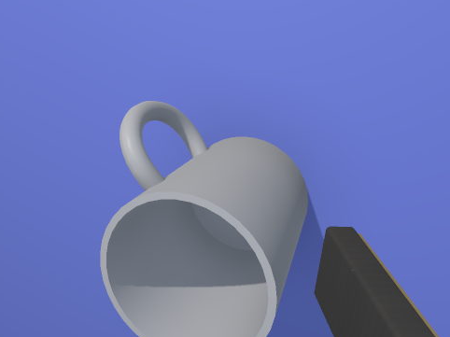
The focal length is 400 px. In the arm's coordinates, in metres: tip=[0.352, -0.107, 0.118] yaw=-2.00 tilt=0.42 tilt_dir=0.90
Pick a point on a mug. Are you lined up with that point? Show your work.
Mug: pixel (197, 253)
Going straight down, the gripper lands at: (260, 132)
Gap right in the picture ~ -0.025 m
Gap up in the picture ~ -0.069 m
Picture right, in the arm's axes = (cos(yaw), sin(yaw)) = (cos(-2.00), sin(-2.00)) = (-0.416, -0.909)
Picture up, in the arm's axes = (-sin(yaw), cos(yaw)) = (0.909, -0.416)
Move = gap right * picture right + gap up * picture up = -0.025 * (-0.416, -0.909) + (-0.069) * (0.909, -0.416) = (-0.052, 0.051) m
Goal = tip + move = (0.352, -0.107) + (-0.052, 0.051) = (0.300, -0.056) m
Distance to move = sqrt((-0.052)**2 + 0.051**2) = 0.073 m
Lined up (within 0.02 m)? 0.073 >= 0.02, so no
